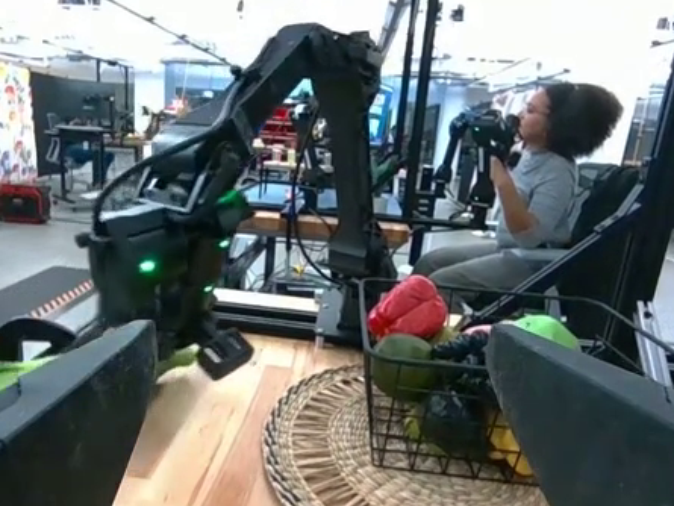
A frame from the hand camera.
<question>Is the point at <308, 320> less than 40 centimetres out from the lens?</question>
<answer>No.</answer>
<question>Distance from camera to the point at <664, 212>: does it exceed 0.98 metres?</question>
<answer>No.</answer>
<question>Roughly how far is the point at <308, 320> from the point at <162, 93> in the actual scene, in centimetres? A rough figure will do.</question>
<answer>~512 centimetres</answer>
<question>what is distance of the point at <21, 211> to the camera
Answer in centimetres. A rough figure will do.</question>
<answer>447 centimetres or so.</answer>
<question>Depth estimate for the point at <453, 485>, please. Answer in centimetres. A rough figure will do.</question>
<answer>The depth is 44 centimetres.</answer>
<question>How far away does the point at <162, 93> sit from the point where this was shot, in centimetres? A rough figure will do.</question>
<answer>It's roughly 517 centimetres from the lens.</answer>
